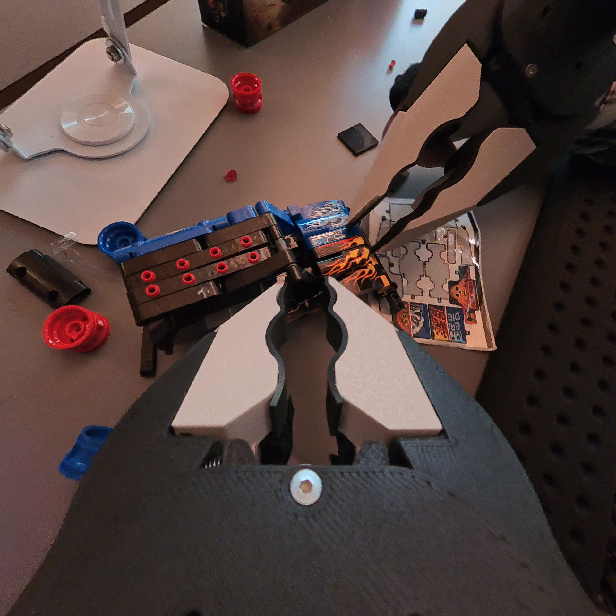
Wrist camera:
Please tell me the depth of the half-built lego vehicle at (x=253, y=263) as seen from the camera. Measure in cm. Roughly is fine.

13 centimetres

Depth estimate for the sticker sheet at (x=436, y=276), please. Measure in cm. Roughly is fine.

24 centimetres

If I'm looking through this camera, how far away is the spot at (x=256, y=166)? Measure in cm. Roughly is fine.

25 centimetres

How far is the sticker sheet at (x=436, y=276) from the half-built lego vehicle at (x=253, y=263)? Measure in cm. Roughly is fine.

18 centimetres

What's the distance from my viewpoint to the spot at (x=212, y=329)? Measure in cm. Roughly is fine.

14 centimetres

